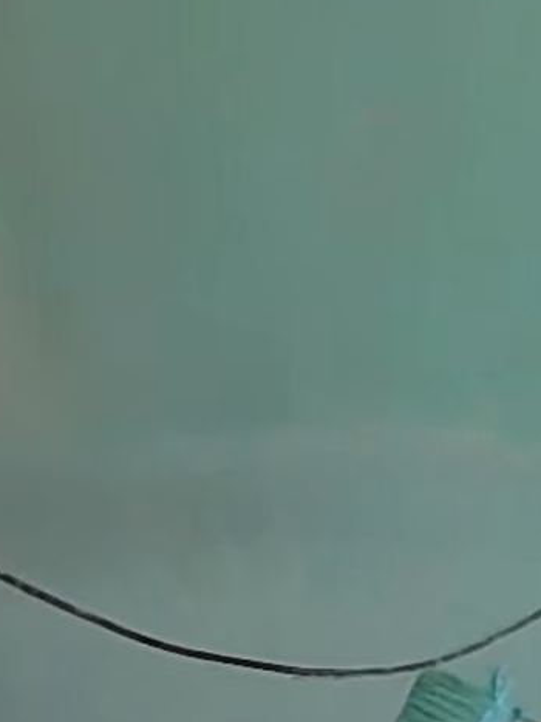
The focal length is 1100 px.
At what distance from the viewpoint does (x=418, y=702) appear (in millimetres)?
532

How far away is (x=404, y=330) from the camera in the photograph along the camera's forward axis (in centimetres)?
56.2

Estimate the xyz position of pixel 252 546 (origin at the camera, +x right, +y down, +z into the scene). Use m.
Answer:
(-0.011, 0.113, 0.661)

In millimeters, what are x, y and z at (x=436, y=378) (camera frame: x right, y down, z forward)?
(86, 9, 566)

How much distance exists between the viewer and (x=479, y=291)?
0.540 meters

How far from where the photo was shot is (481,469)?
0.583 meters

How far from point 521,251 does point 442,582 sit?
223 millimetres

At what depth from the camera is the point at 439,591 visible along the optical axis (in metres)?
0.654

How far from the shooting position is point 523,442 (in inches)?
22.25

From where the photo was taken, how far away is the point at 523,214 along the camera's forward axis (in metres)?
0.515

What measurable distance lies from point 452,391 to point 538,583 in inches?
5.22

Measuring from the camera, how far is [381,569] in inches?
25.78

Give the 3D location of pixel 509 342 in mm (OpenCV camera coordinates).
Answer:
(119, -9, 545)

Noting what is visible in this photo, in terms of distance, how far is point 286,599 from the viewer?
689 millimetres
